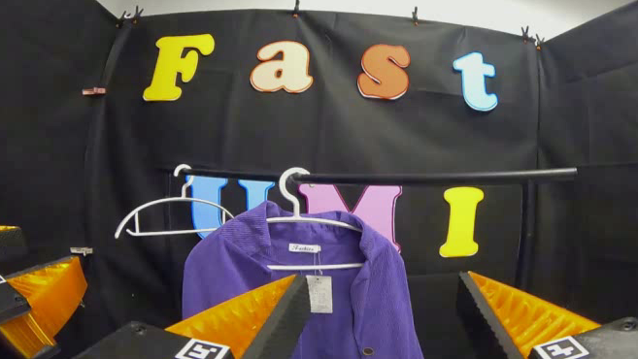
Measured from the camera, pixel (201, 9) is 45.9 in away.
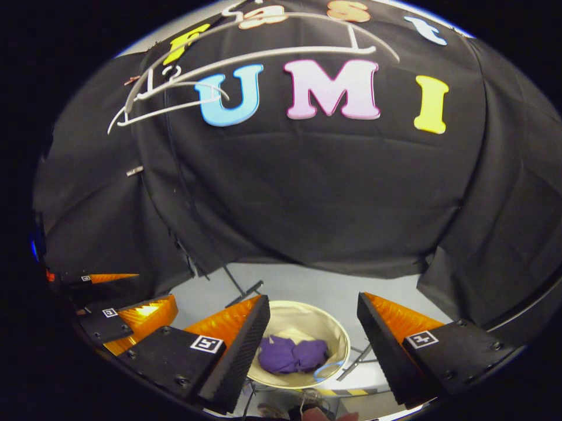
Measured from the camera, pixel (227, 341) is 3.0 in away.
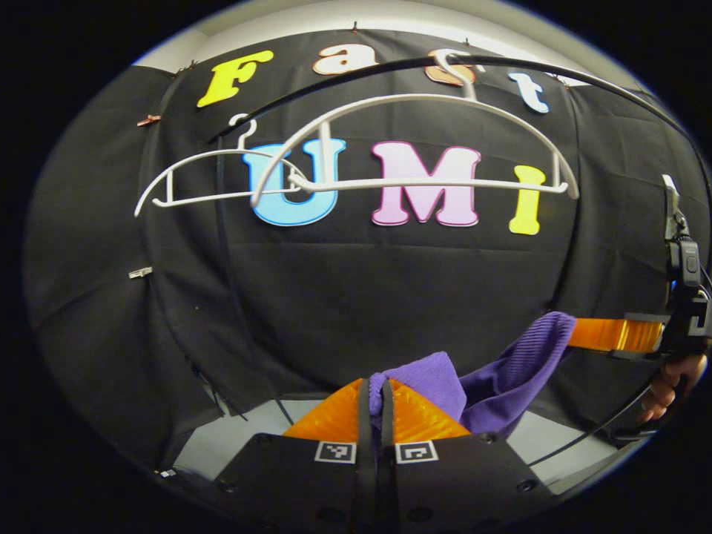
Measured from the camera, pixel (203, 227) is 27.8 in away.
